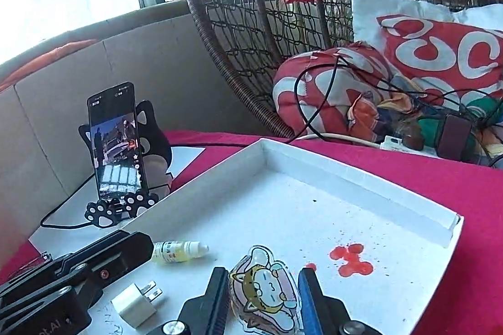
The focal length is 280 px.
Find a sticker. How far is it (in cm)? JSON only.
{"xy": [264, 295], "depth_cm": 11.3}
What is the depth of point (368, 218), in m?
0.262
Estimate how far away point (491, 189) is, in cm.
24.7
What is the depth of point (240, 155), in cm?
33.2
